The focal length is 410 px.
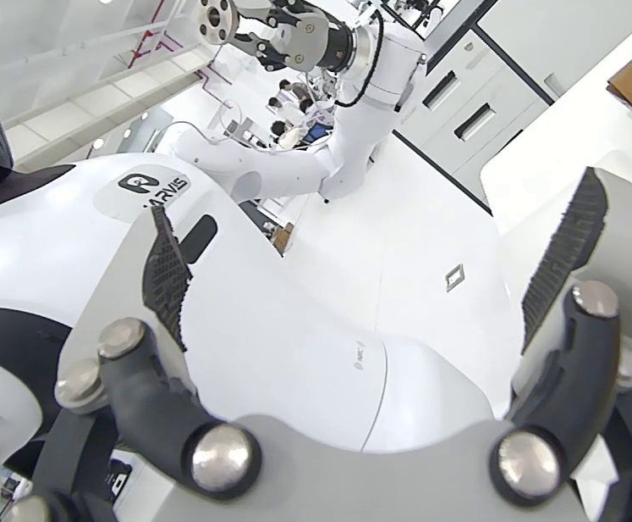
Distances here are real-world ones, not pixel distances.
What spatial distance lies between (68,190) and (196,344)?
0.606ft

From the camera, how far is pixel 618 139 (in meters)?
0.543

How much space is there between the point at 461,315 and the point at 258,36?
1655 millimetres

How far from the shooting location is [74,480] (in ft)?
0.245

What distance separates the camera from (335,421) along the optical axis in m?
0.456

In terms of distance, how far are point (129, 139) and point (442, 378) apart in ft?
21.242

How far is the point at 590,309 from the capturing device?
0.067 meters

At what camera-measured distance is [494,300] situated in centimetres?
167.8

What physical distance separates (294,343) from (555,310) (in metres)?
0.401

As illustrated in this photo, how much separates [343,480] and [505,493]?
2.1cm

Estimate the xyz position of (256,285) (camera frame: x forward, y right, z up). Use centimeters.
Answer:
(46.0, -6.7, -2.5)

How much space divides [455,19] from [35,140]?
5.373m

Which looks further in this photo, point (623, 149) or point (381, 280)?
point (381, 280)

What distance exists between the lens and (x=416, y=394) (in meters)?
0.491

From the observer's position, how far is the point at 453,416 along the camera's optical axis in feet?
1.625

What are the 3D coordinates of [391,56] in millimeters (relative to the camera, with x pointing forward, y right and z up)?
(502, 89, 268)

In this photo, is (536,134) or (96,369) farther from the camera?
(536,134)

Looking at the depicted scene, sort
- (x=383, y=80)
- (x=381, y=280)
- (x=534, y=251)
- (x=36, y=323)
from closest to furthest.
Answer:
(x=36, y=323) < (x=383, y=80) < (x=534, y=251) < (x=381, y=280)

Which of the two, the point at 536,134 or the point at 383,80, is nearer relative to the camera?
the point at 383,80

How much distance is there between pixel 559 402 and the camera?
61mm

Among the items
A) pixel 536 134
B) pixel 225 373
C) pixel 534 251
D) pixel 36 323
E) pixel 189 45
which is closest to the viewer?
pixel 36 323

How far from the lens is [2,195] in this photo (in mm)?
423

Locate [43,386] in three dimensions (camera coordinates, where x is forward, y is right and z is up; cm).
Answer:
(35.6, -20.8, -9.3)
